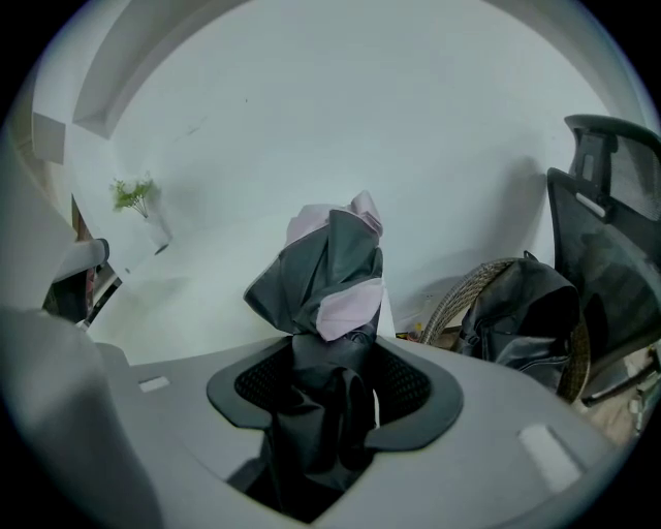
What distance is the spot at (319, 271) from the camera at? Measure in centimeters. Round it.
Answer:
11 cm
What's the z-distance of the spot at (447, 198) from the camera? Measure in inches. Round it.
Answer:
12 in
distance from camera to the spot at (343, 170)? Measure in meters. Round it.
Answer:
0.31 m
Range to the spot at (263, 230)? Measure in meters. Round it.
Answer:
0.34 m
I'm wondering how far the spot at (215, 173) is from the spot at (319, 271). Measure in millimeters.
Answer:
440 mm
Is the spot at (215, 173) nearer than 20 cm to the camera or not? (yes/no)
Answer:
no
